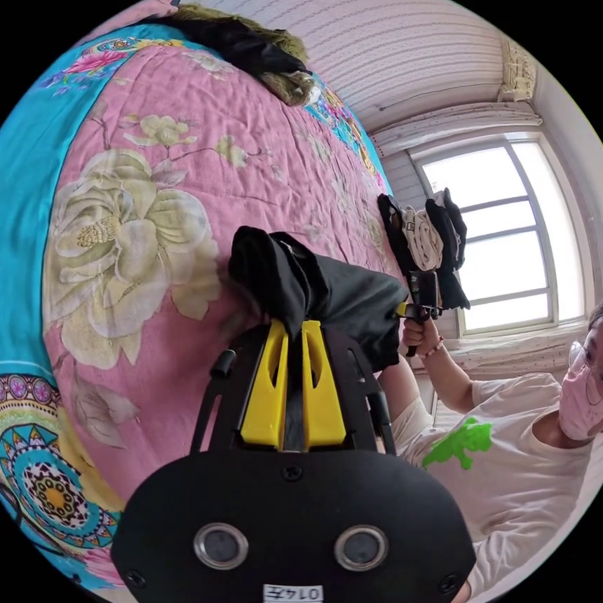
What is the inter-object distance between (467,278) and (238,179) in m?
2.541

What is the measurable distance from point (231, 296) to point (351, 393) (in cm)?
14.2

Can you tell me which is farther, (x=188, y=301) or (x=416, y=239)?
(x=416, y=239)

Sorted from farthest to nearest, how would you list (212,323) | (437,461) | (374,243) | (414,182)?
1. (414,182)
2. (374,243)
3. (437,461)
4. (212,323)

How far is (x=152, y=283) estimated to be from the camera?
0.124 meters

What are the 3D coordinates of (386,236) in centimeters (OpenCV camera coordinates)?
(40.5, -31.5, 86.9)

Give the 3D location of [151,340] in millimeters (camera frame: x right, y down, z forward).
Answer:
(-106, 25, 113)

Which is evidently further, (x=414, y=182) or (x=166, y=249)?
(x=414, y=182)

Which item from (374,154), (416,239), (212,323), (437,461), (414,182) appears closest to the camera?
(212,323)

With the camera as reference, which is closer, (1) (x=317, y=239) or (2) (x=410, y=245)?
(1) (x=317, y=239)

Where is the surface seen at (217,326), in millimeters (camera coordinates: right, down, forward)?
(-72, 21, 160)

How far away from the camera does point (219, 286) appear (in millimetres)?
170

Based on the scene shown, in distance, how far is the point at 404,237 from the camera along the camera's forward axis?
875 millimetres

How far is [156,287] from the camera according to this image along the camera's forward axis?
12.5 centimetres

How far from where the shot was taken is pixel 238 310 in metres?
0.181

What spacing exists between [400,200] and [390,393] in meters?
2.146

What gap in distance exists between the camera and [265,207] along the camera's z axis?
0.838 feet

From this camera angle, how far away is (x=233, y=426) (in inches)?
2.29

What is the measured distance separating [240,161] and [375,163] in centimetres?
149.4

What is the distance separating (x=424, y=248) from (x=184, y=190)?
1.005 metres

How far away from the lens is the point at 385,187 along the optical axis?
1339mm

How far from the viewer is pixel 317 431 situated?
5.9 cm

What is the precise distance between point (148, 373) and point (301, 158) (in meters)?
0.450
